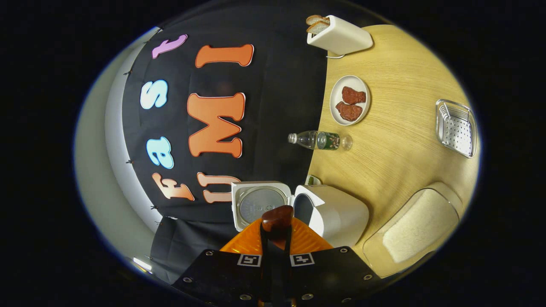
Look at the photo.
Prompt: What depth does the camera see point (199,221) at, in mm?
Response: 965 mm

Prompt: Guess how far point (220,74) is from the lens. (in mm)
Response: 516 mm

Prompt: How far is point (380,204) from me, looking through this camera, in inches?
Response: 10.6 in

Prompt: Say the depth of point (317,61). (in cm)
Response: 52.7 cm

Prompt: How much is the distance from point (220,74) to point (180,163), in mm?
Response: 633 mm

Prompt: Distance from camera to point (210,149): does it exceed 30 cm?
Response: yes

